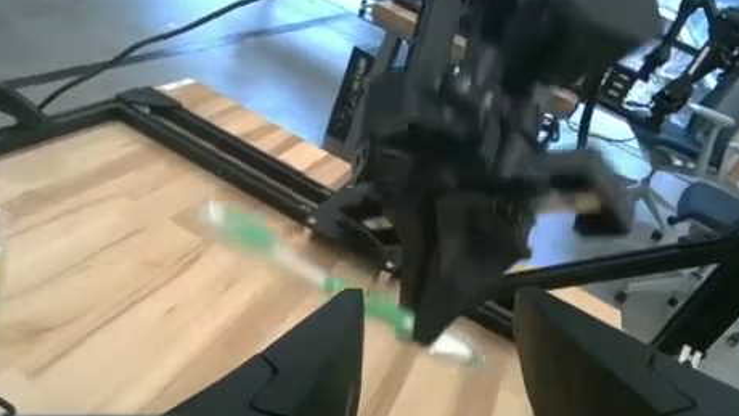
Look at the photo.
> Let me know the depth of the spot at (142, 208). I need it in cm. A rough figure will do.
Roughly 58 centimetres
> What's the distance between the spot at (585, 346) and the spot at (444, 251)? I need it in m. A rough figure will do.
Roughly 0.20 metres
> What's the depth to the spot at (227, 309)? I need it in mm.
Roughly 501 millimetres
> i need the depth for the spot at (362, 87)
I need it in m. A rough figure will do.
Roughly 2.48 metres
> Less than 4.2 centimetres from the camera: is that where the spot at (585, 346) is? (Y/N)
N
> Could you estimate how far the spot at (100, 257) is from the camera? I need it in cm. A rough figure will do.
Roughly 50 centimetres
